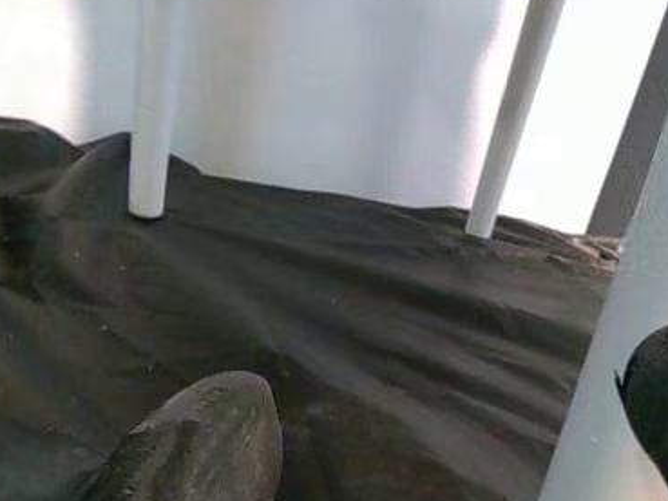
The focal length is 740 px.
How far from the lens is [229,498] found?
7.7 cm

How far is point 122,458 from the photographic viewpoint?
7.5 cm

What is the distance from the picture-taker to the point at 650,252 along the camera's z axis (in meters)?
0.13

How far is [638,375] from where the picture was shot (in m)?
0.10

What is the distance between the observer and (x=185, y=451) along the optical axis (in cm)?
7.5

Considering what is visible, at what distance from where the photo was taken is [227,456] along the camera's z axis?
7.8cm
